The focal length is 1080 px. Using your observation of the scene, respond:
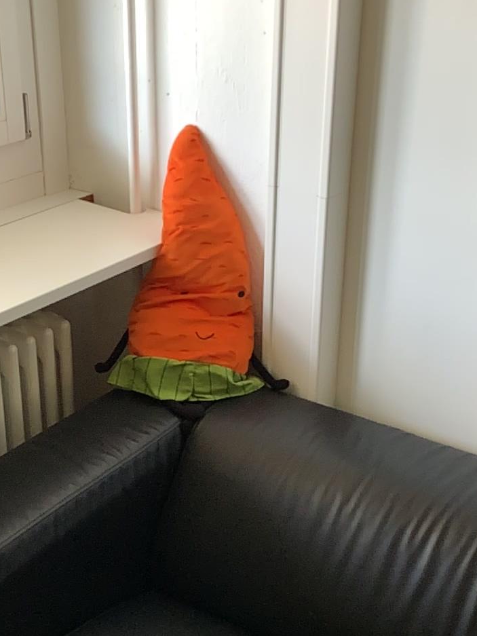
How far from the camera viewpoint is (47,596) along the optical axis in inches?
68.4

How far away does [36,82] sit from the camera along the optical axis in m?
2.20

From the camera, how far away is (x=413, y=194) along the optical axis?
5.98ft

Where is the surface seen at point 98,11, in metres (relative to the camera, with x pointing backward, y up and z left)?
(-2.05, 0.58, 0.27)

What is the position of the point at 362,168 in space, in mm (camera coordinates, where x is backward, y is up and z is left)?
(-1877, 255, -212)

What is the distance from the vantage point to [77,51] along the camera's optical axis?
2160 millimetres

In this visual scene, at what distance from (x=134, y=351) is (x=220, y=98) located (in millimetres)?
489

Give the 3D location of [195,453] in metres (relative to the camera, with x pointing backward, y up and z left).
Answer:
(-1.88, -0.24, 0.08)

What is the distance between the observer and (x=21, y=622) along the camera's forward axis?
1701mm

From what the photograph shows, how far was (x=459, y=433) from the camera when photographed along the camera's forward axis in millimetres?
1921

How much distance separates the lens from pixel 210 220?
1.97m

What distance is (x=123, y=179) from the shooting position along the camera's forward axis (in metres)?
2.12

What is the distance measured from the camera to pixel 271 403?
6.65ft
